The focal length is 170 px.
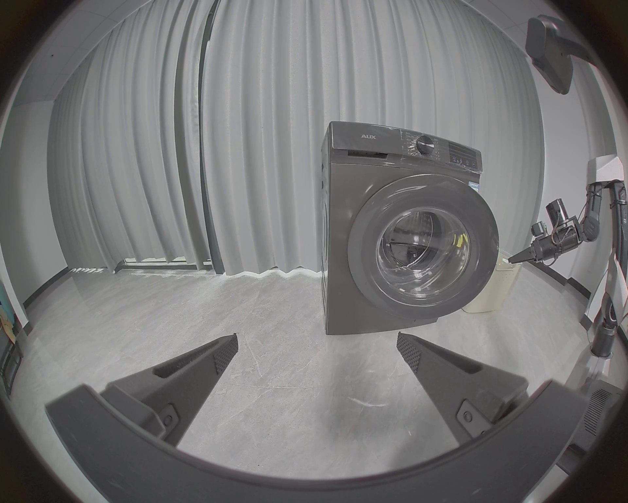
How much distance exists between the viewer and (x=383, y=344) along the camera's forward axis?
680mm

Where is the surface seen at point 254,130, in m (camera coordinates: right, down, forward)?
(-0.345, -0.720, 0.849)

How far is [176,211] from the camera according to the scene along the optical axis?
99.9 centimetres

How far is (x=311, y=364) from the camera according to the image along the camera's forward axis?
2.008 feet

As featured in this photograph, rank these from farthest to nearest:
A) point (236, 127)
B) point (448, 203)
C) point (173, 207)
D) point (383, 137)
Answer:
point (173, 207)
point (236, 127)
point (448, 203)
point (383, 137)

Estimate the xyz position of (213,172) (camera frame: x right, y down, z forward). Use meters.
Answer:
(-0.614, -0.486, 0.903)

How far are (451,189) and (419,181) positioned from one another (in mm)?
144

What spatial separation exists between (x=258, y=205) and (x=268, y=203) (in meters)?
0.069

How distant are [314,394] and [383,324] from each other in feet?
1.381

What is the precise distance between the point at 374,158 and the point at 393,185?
0.335ft

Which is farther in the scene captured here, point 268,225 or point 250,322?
point 268,225

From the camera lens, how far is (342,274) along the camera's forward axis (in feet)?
1.958

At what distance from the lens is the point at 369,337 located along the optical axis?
0.727m

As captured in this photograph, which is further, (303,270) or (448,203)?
(303,270)

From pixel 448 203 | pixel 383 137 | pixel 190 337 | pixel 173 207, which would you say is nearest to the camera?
pixel 383 137

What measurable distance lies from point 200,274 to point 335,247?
49.07 inches

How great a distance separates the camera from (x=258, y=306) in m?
0.943

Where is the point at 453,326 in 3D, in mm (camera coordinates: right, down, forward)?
(760, 409, 700)

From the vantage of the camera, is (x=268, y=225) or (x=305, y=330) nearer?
(x=305, y=330)

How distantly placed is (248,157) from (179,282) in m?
1.096

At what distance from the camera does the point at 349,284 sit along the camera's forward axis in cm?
61.3

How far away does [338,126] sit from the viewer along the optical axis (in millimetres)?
405

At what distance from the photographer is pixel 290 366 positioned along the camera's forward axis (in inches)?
23.81
